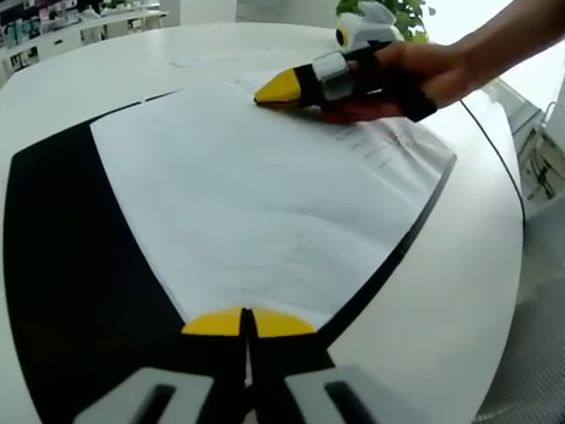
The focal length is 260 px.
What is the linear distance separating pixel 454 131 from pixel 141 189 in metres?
0.500

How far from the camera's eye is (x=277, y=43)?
0.591 meters

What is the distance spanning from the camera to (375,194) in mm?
198

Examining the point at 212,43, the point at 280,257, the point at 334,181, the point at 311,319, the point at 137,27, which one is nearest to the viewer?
the point at 311,319

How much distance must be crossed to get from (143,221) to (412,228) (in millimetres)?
202

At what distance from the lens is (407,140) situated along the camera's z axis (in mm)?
273

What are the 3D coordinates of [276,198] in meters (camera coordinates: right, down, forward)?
(-0.004, -0.010, 0.180)

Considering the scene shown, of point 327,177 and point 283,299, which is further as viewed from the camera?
point 327,177

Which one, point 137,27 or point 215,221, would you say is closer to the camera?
point 215,221

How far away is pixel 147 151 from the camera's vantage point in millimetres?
195

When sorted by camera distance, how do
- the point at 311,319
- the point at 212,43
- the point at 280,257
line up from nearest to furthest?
the point at 311,319 < the point at 280,257 < the point at 212,43

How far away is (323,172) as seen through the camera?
0.675 feet

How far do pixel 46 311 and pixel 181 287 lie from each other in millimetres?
89

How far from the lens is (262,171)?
7.71 inches

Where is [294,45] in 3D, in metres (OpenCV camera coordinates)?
(0.050, -0.474, 0.614)

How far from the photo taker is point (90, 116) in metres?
0.227

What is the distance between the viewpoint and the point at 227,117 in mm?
245

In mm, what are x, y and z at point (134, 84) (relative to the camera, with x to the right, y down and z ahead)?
(-218, -190, 297)

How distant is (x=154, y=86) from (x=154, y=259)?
28.7cm

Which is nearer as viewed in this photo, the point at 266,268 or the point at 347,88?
the point at 266,268

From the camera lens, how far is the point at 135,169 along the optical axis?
0.178 m

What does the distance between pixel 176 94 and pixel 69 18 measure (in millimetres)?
4137

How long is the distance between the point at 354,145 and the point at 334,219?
10.5 centimetres
